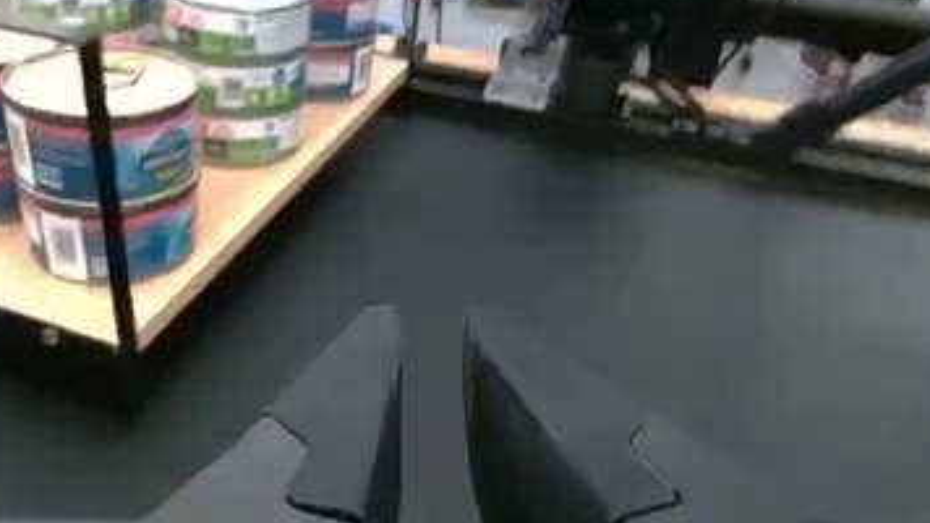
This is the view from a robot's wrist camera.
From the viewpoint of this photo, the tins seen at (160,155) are 36.7 centimetres away.
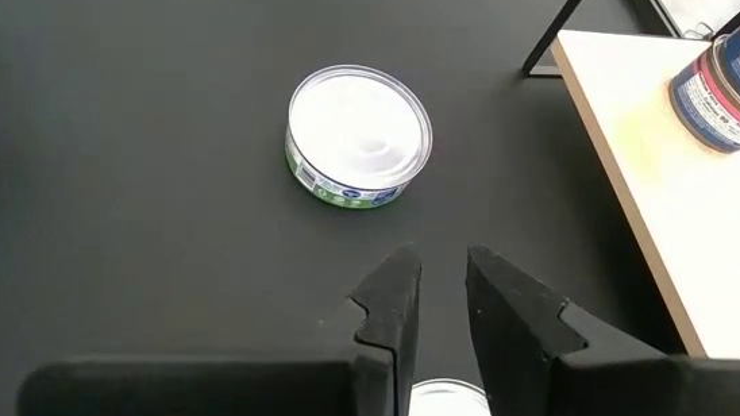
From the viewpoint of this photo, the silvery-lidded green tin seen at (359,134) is 25.1 centimetres away.
